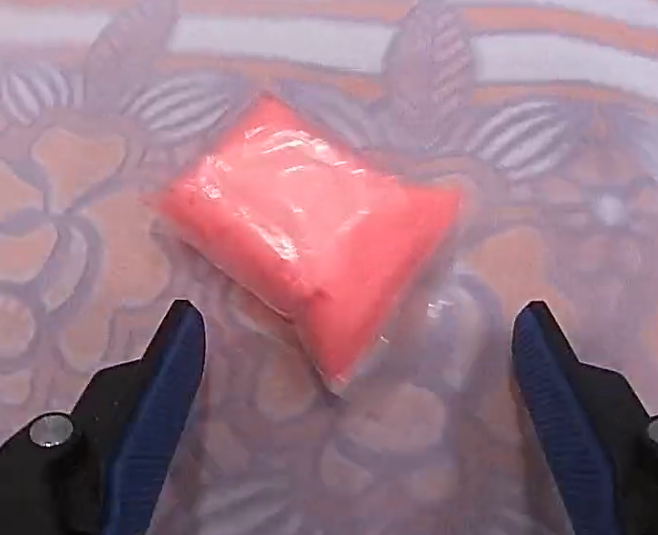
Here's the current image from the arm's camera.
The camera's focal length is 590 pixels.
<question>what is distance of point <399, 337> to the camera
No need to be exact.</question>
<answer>13 cm</answer>
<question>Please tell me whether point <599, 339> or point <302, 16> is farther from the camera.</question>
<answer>Point <302, 16></answer>
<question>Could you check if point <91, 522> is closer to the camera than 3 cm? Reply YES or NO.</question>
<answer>NO</answer>
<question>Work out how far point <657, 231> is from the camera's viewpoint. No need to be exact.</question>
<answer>14 cm</answer>
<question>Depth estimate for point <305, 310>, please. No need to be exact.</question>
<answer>12 cm</answer>
